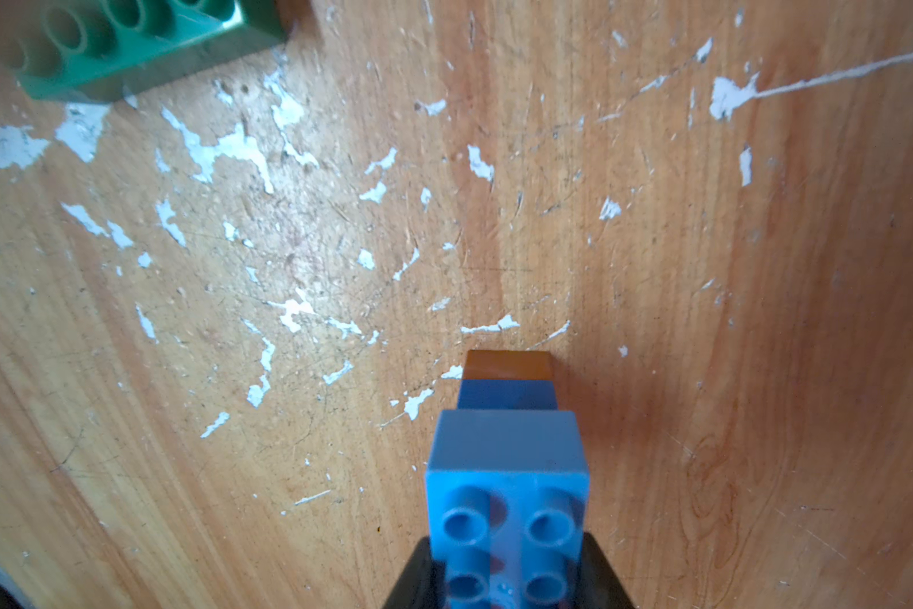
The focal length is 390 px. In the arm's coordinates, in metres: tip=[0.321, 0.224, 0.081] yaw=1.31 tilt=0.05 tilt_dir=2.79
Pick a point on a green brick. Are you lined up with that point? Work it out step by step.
Green brick: at (90, 51)
Spot straight below the gripper: (508, 555)
Offset right in the image ≈ -0.104 m
Offset up in the image ≈ 0.107 m
Image right, in the arm's axes = (cos(yaw), sin(yaw)) = (cos(1.31), sin(1.31)) = (0.258, 0.966)
Image up, in the arm's axes = (-sin(yaw), cos(yaw)) = (-0.966, 0.258)
Move = offset right × image right + offset up × image up = -0.104 × (0.258, 0.966) + 0.107 × (-0.966, 0.258) = (-0.130, -0.073) m
Target = tip + move = (0.321, 0.224) + (-0.130, -0.073) = (0.191, 0.151) m
Distance to move = √((-0.130)² + (-0.073)²) = 0.149 m
Lined up (within 0.02 m)? 0.149 ≥ 0.02, so no
